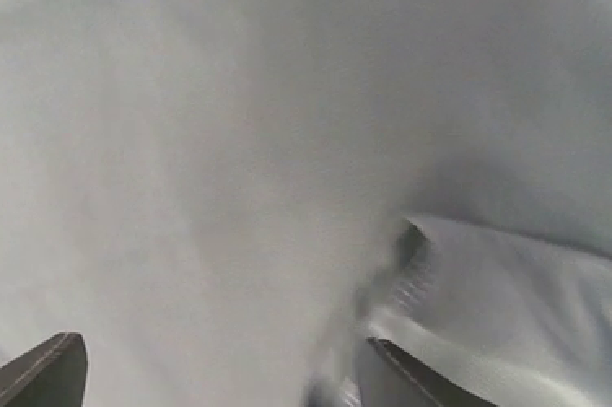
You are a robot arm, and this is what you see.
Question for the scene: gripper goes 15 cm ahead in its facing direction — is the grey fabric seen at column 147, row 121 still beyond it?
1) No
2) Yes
1
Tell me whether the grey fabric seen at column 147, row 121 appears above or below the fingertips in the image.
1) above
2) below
1
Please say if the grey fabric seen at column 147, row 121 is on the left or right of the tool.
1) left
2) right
1
